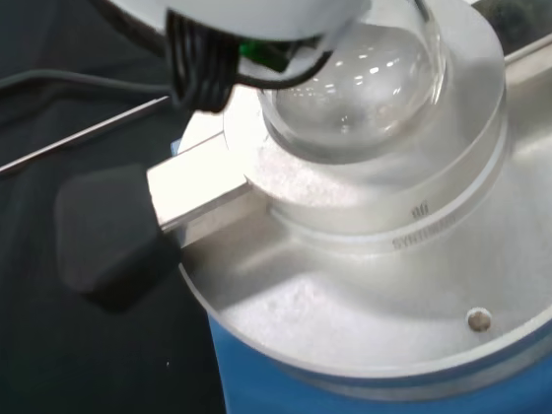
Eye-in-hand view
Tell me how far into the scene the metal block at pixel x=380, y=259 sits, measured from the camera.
I'd estimate 16.3 centimetres.
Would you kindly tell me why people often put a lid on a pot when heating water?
A lid keeps heat and steam in, so the water boils sooner.
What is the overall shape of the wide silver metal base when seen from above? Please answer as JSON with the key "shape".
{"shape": "round"}
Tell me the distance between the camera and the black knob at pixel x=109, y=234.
Looks like 16.7 centimetres.
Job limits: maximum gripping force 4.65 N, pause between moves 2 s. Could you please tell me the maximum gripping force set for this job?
The maximum gripping force is 4.65 N.
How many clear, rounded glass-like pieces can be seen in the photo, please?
There is one clear, rounded glass-like piece.
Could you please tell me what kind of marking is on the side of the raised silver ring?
Small printed lettering
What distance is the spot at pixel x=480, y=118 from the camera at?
The camera is 14.4 centimetres from the spot at pixel x=480, y=118.
